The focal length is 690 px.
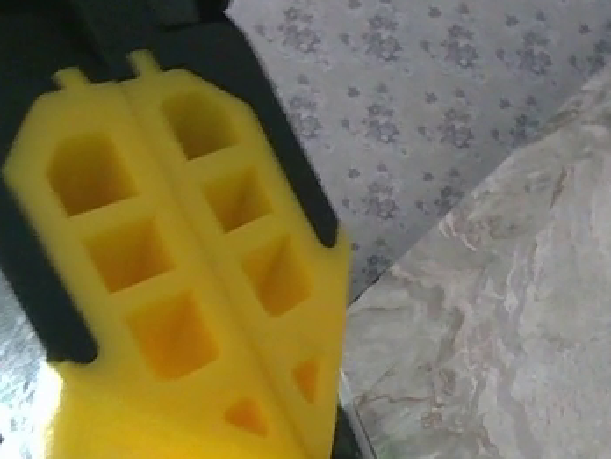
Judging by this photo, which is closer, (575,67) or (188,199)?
(188,199)

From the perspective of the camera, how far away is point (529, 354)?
1.576 feet

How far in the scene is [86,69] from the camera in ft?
0.28

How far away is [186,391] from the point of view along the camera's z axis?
7.7 cm

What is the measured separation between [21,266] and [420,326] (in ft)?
1.82

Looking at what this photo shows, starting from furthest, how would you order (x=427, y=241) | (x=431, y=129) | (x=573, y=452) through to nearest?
(x=431, y=129) > (x=427, y=241) > (x=573, y=452)

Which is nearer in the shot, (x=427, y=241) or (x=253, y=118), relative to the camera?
(x=253, y=118)

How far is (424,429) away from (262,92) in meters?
0.46

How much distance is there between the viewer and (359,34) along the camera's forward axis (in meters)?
0.72

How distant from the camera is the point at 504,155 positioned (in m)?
0.78

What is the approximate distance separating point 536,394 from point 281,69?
16.63 inches

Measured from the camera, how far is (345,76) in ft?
2.39

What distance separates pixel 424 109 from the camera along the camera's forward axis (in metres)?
0.75

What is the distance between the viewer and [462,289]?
59.8cm

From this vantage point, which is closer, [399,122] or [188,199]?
[188,199]

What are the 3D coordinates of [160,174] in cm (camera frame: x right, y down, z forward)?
(-1.7, -0.6, 8.4)

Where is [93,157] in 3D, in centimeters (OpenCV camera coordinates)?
(-2.5, -0.8, 8.5)

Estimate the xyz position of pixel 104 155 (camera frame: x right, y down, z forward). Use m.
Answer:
(-0.024, -0.009, 0.085)

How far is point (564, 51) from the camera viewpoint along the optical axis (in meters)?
0.75

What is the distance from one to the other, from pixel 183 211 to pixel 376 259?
0.72 m

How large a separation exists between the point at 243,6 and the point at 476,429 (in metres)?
0.46

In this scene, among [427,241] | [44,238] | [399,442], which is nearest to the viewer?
[44,238]

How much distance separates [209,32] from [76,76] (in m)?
0.02
